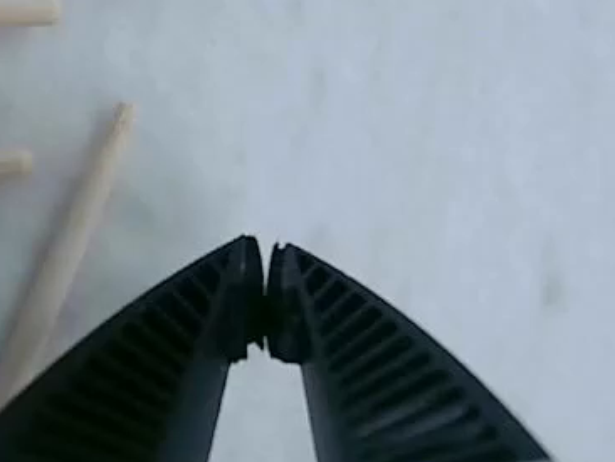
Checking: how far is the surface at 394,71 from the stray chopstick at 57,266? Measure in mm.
86
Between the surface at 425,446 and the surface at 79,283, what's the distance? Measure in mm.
85
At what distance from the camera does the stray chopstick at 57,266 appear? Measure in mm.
148
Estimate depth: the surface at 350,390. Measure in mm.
100
